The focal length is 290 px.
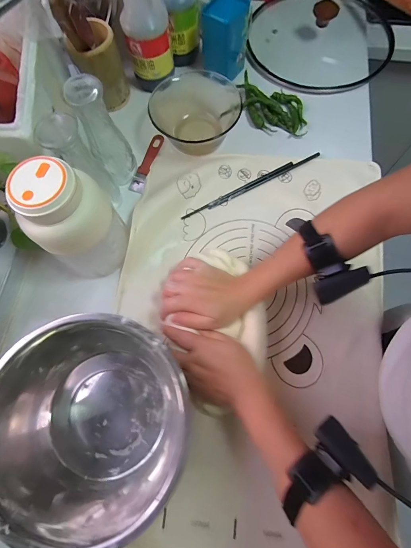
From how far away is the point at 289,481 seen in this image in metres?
0.299

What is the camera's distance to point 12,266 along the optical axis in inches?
19.28

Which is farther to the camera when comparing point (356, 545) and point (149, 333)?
point (149, 333)

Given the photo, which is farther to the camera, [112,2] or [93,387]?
[112,2]

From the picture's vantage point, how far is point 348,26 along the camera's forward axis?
2.211 feet

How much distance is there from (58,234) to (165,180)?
248 mm

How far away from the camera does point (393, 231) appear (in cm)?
32.3

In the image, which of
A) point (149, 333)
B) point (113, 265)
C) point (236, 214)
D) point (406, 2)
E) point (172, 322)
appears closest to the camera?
point (149, 333)

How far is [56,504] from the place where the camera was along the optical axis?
35.0 cm

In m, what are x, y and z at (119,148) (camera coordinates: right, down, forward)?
(-0.147, -0.216, 0.492)

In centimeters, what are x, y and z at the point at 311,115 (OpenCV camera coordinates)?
(23.5, -35.2, 63.3)

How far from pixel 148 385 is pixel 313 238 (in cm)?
31.8

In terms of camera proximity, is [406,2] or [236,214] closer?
[236,214]

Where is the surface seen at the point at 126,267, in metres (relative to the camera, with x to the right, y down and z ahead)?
(-0.132, -0.012, 0.475)

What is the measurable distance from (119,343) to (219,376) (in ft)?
0.572

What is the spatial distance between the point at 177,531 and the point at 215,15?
0.819 m

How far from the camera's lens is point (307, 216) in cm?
51.6

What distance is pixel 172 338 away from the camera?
1.308 feet

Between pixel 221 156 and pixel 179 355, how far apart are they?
0.375 meters

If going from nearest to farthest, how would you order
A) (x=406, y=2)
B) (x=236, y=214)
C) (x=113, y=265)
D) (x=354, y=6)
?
(x=113, y=265) < (x=236, y=214) < (x=406, y=2) < (x=354, y=6)

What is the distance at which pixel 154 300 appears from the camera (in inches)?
18.93

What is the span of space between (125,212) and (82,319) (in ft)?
0.839

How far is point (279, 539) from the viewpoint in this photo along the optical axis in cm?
37.3
